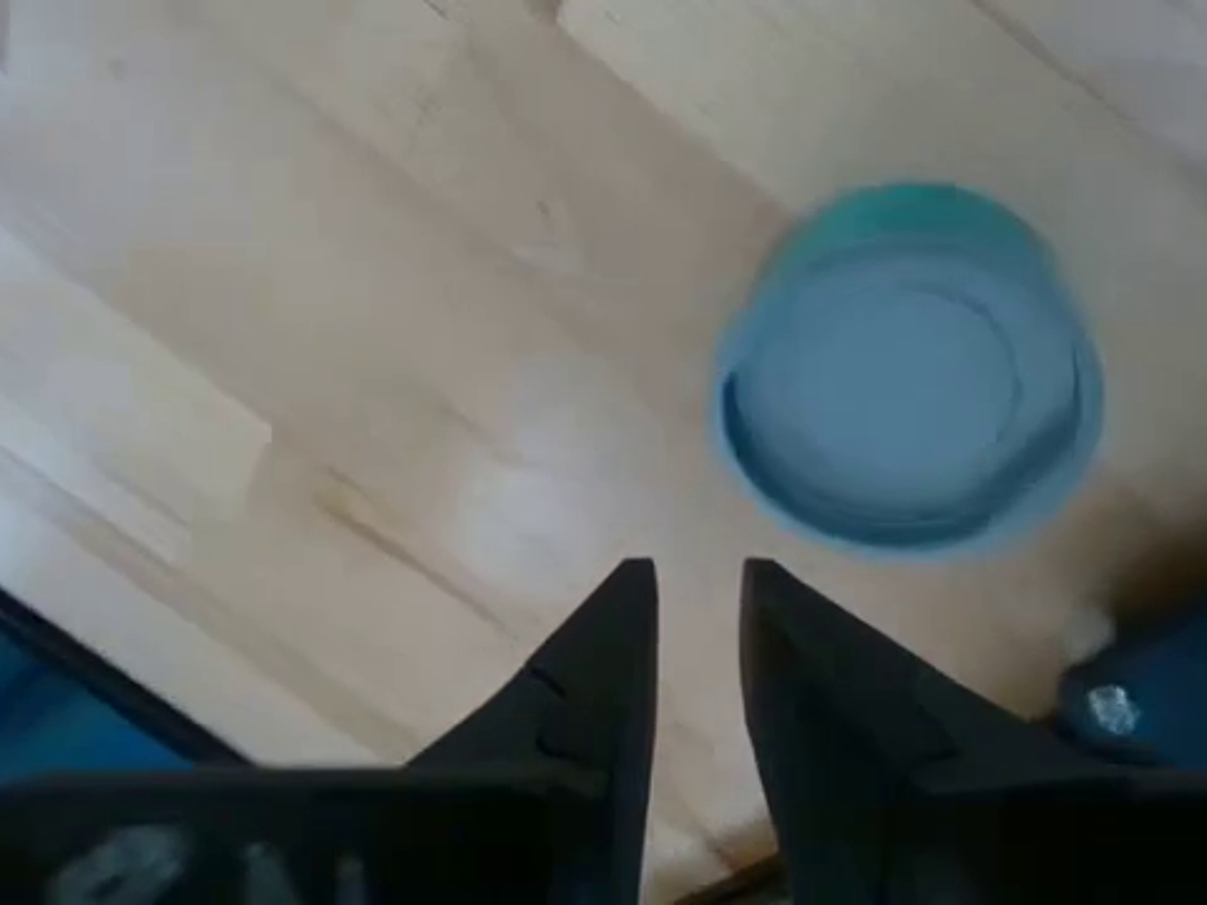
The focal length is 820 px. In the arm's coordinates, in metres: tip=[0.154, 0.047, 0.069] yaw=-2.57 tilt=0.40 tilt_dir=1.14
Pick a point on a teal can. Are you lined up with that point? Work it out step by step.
Teal can: at (911, 393)
Going straight down, the gripper lands at: (782, 407)
Offset right in the picture ≈ 0.022 m
Offset up in the picture ≈ 0.008 m
Picture right, in the arm's axes = (cos(yaw), sin(yaw)) = (cos(-2.57), sin(-2.57)) = (-0.841, -0.541)
Picture up, in the arm's axes = (-sin(yaw), cos(yaw)) = (0.541, -0.841)
Move = offset right * picture right + offset up * picture up = 0.022 * (-0.841, -0.541) + 0.008 * (0.541, -0.841) = (-0.014, -0.019) m
Target = tip + move = (0.154, 0.047) + (-0.014, -0.019) = (0.140, 0.028) m
Length of the move = sqrt((-0.014)^2 + (-0.019)^2) = 0.024 m
Lined up (within 0.02 m)? 0.024 >= 0.02, so no
